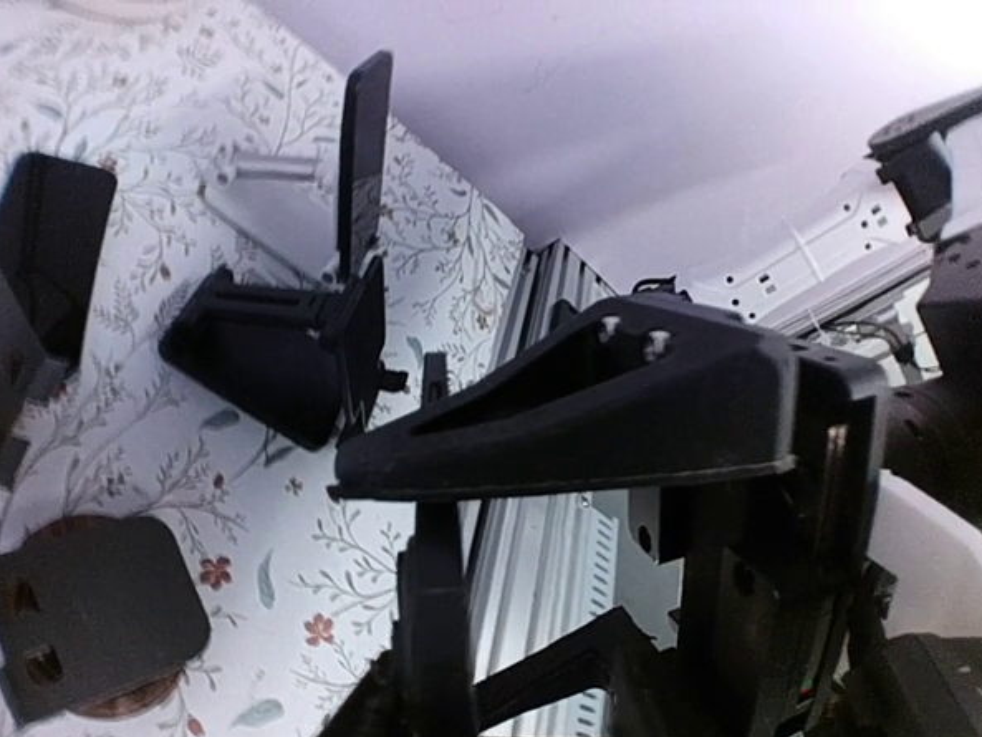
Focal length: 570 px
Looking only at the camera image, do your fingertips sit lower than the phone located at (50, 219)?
yes
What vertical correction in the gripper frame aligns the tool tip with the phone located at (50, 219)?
73 mm up
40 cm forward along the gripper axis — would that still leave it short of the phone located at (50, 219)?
no
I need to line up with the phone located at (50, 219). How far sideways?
257 mm left
